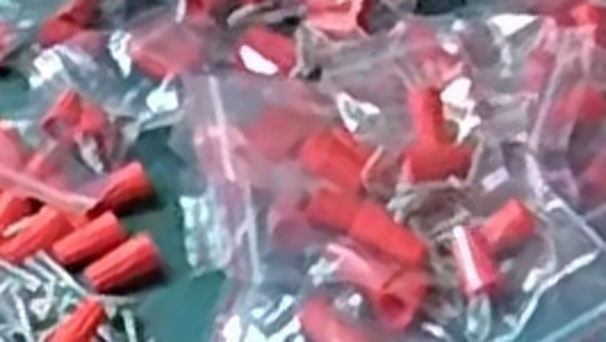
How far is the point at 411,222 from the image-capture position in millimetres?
477

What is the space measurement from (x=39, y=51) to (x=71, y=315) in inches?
5.22

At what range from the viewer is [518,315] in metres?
0.452

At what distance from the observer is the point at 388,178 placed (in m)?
0.475

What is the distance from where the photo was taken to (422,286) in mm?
457

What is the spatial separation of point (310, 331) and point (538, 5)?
0.159m

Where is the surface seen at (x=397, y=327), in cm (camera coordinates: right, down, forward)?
(2.8, 4.6, 45.0)

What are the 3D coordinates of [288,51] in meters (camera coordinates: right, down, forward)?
(-0.005, -0.042, 0.533)

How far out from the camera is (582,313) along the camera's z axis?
44.6 cm

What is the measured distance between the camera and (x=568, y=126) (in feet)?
1.594

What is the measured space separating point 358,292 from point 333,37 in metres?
0.113

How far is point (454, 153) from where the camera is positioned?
47.9 cm

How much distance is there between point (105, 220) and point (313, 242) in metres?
0.067

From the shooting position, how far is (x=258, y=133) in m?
0.491

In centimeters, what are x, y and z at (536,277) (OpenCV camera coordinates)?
(7.1, 3.2, 46.4)

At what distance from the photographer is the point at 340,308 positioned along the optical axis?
1.487 ft
